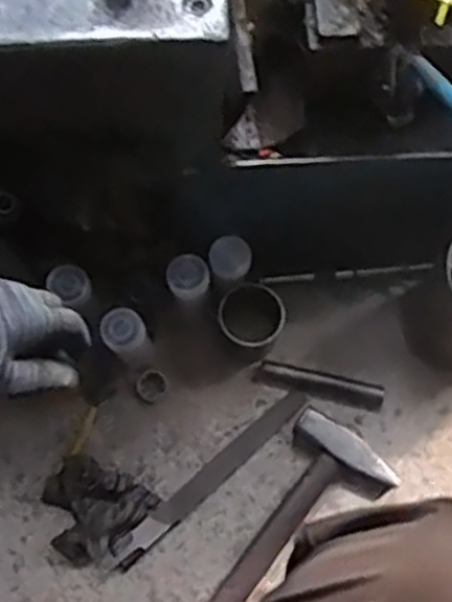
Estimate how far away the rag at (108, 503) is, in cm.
87.8
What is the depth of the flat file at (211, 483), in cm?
90.4
